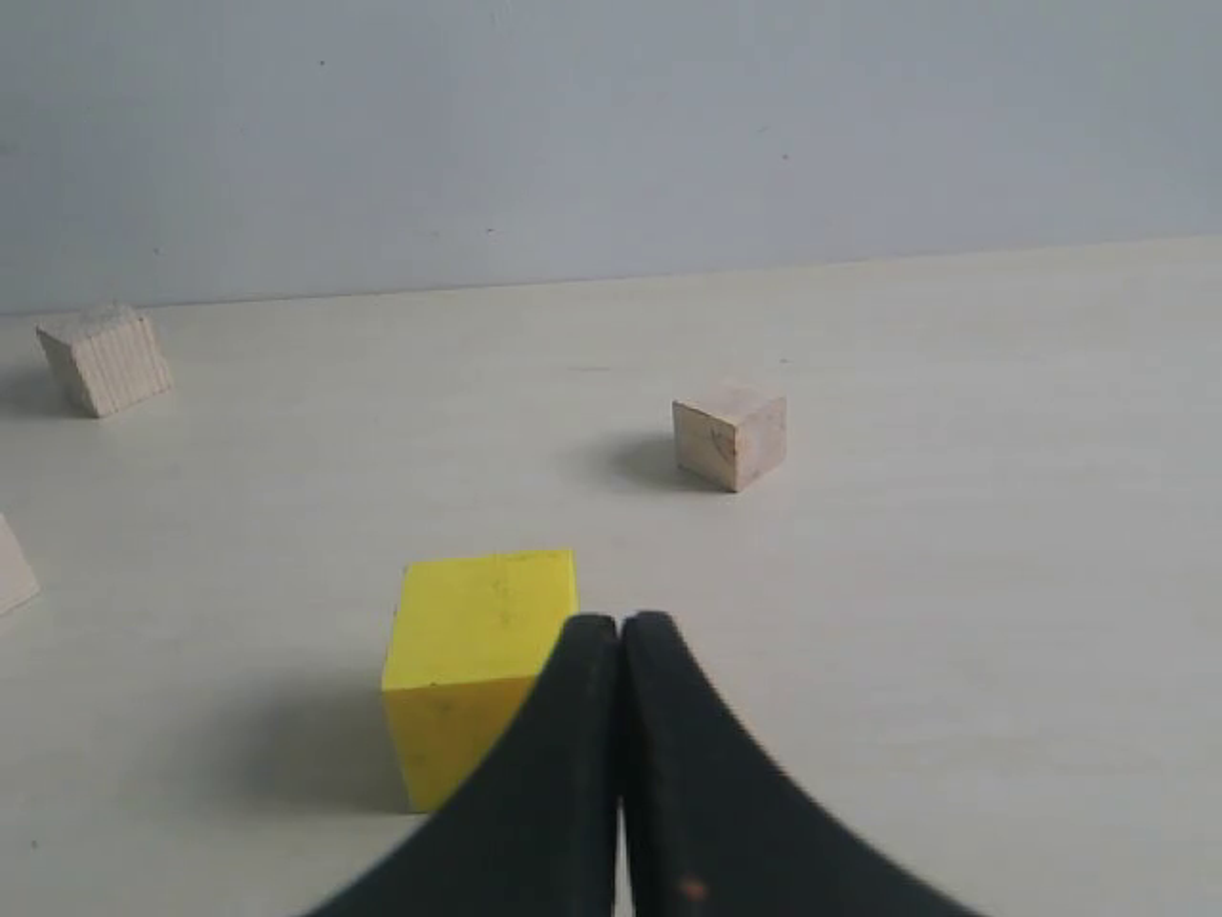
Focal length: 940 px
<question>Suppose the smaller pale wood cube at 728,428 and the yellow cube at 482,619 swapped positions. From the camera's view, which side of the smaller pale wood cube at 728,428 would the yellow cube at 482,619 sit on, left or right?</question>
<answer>Right</answer>
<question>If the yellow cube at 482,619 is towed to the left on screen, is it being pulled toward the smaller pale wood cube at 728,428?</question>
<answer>No</answer>
